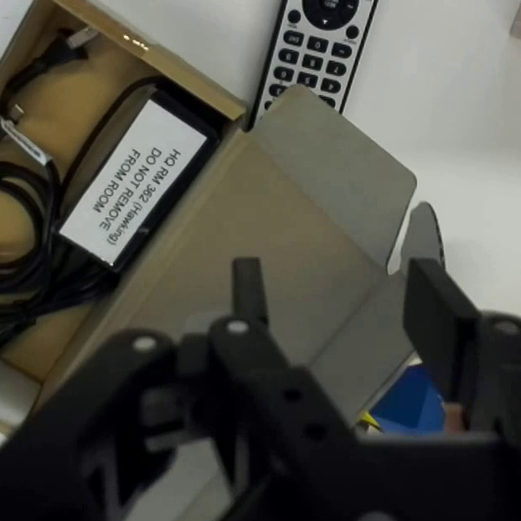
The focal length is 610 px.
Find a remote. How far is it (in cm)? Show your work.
Position in the image: (325, 19)
Opposite edges: (278, 14), (365, 38)
Apparent span = sqrt((365 - 278)**2 + (38 - 14)**2) = 90 px
Real span ~ 4.8 cm
Depth = focal length * real span / apparent span = 610 * 4.8 / 90 = 32.5 cm
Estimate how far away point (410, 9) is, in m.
0.346
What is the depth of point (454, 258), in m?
0.397
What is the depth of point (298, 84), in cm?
34.2
